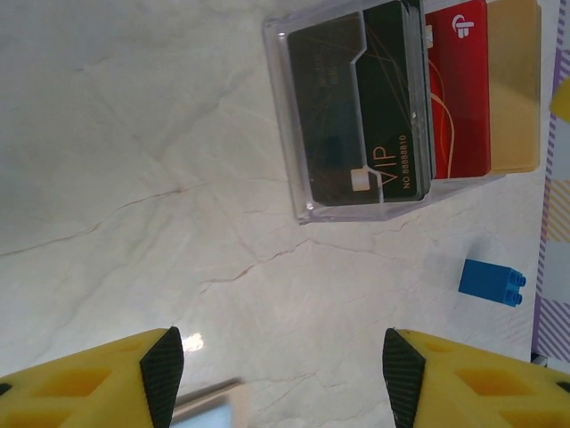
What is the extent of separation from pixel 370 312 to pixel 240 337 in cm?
10.8

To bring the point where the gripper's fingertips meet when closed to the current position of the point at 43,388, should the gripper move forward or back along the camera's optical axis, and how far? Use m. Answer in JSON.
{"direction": "back", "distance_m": 0.032}

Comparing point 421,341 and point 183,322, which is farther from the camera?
point 183,322

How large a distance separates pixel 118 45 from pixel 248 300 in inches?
5.06

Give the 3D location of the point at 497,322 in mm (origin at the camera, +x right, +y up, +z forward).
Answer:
(245, -120, 389)

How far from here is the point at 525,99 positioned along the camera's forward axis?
17.8 cm

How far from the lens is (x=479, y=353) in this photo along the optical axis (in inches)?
2.86

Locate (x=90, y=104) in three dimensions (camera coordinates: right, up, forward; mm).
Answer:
(-71, 41, 130)

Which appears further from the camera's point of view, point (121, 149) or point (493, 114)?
point (493, 114)

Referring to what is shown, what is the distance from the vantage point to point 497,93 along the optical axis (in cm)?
17.7

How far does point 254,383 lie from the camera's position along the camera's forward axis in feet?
0.624

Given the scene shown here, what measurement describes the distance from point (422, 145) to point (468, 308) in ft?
0.825

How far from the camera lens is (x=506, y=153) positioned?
0.186m

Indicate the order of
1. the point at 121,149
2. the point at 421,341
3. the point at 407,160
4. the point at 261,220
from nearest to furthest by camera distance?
1. the point at 421,341
2. the point at 121,149
3. the point at 407,160
4. the point at 261,220

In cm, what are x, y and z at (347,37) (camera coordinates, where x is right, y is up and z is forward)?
(3.0, 7.9, 15.5)

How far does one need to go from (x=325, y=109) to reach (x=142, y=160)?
0.290ft

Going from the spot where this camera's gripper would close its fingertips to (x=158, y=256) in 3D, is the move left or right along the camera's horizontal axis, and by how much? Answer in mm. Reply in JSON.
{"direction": "left", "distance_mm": 54}

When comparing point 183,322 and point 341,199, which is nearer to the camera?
point 183,322

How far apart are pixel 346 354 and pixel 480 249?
0.653 feet

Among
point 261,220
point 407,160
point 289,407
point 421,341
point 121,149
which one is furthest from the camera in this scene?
point 289,407

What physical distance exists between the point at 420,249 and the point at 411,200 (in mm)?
125

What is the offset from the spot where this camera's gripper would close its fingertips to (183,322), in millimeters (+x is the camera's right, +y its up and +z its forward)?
(-45, -14, 69)

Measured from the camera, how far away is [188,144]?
0.507ft

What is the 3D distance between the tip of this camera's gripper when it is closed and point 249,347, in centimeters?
10.1

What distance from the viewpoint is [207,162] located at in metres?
0.161

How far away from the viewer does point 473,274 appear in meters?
0.318

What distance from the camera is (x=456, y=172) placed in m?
0.189
